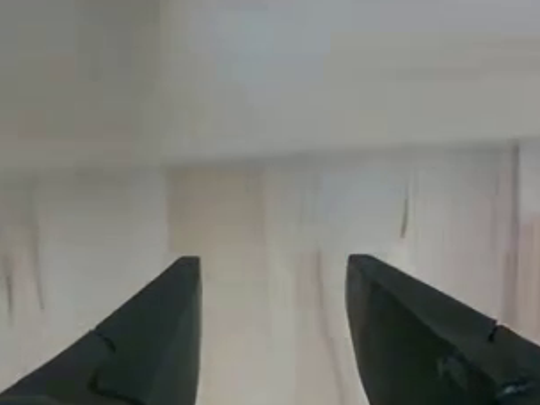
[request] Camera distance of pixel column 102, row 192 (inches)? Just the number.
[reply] 7.6
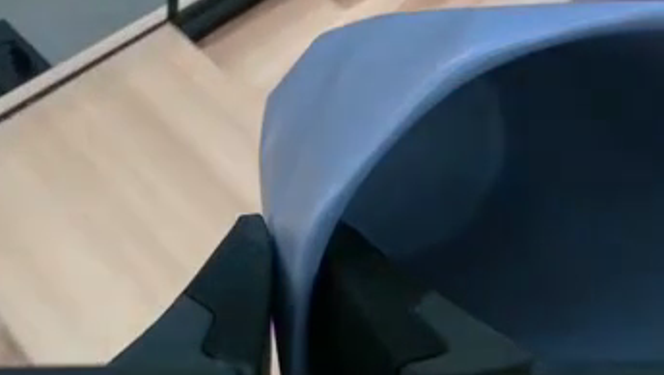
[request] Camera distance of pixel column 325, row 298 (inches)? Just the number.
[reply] 3.3
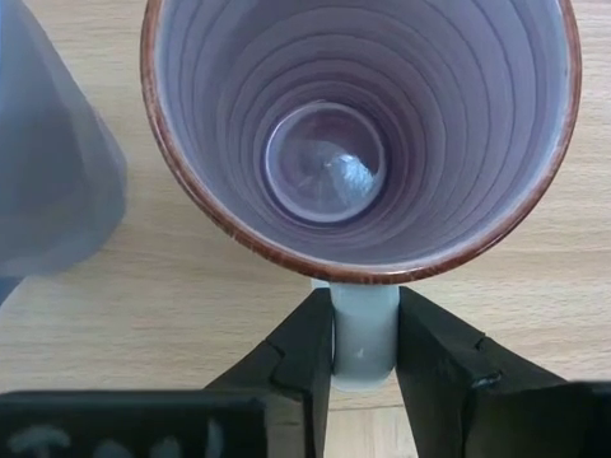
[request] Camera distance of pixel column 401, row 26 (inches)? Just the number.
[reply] 4.4
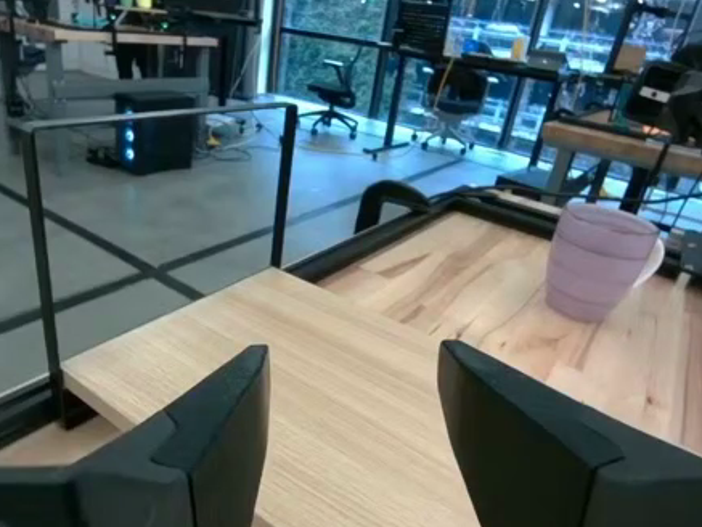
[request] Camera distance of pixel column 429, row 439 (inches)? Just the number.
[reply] 11.5
